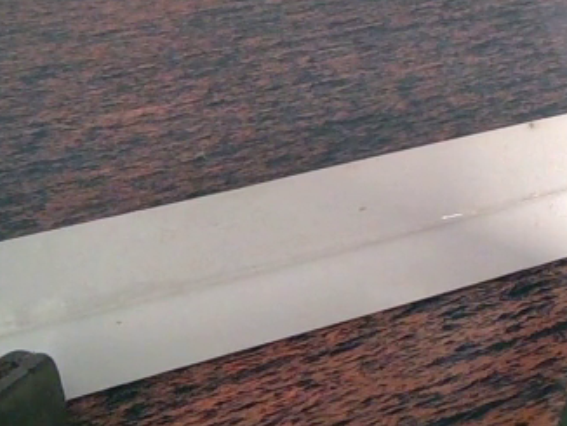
How far does the mat @ column 346, row 240 lie from the point of view of this shot?
A: 20.0cm
B: 33.8cm
C: 11.8cm
C
What distance separates point column 458, row 18 from the camera?
A: 7.2cm
B: 12.4cm
B
how far apart point column 367, row 213 and the mat @ column 346, row 240
(in centimeters)
0.6cm
I need the actual distance from point column 277, row 18 to point column 562, row 181, not the on-screen one.
A: 2.8cm
B: 6.1cm
B
how far away is point column 296, row 332 from point column 524, row 399
A: 7.7cm
B: 1.3cm
C: 2.3cm
D: 4.2cm
D
what depth is point column 296, row 332 at
A: 17.1cm
B: 7.9cm
C: 11.6cm
D: 25.3cm
C
